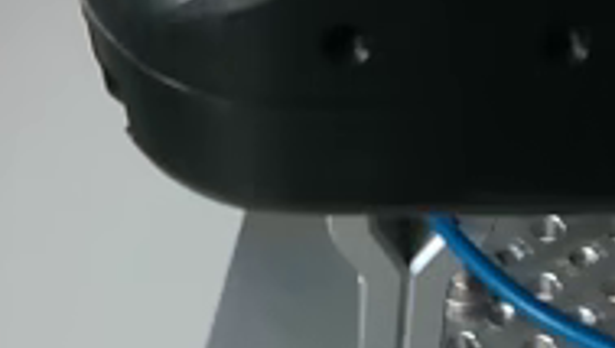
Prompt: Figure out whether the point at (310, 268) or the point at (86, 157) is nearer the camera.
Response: the point at (310, 268)

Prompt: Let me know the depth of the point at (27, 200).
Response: 13.3 in

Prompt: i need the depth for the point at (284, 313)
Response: 11.0 in

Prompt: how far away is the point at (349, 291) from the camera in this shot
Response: 11.0 in

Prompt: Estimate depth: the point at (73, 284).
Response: 12.1 in

